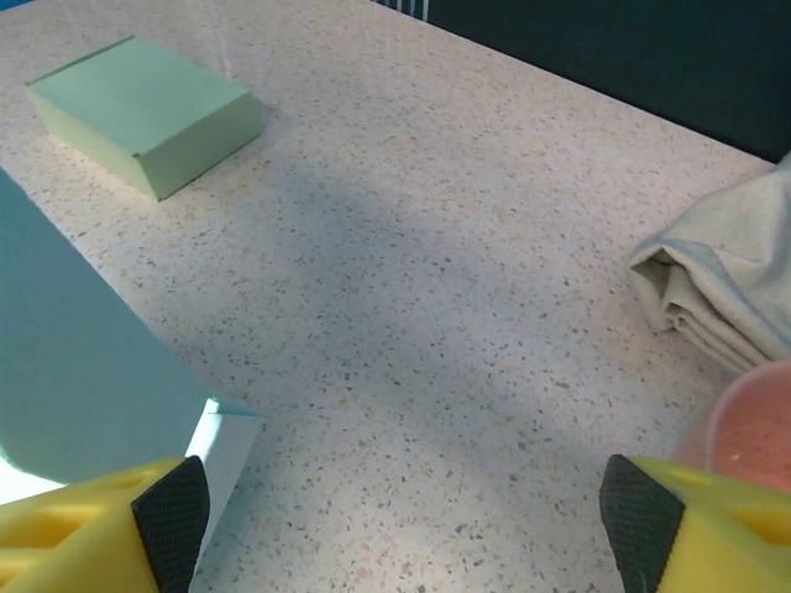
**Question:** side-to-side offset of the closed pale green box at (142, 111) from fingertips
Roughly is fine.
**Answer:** left 191 mm

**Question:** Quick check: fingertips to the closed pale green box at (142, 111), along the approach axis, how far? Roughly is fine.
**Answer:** 311 mm

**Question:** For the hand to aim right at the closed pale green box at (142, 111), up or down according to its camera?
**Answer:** up

